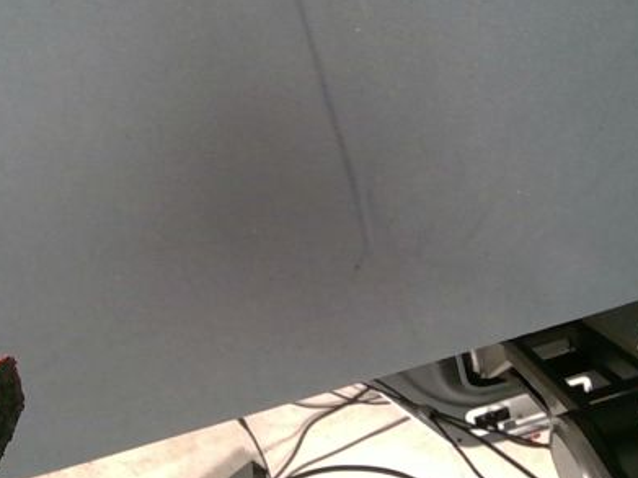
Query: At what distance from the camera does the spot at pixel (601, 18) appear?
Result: 0.275 meters
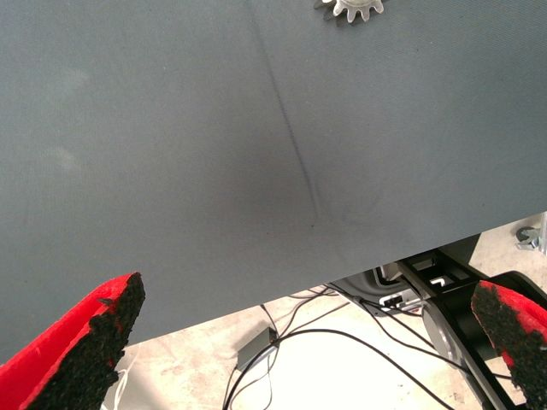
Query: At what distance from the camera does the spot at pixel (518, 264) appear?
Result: 1.518 meters
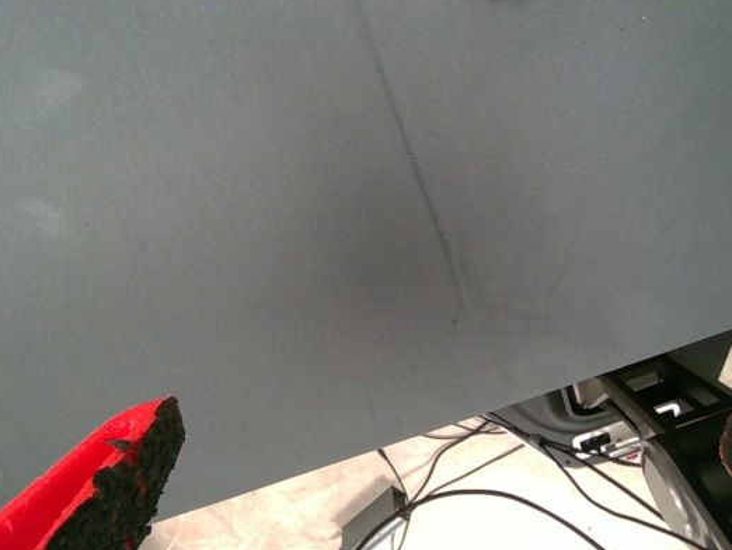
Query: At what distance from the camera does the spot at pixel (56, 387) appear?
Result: 0.309 meters
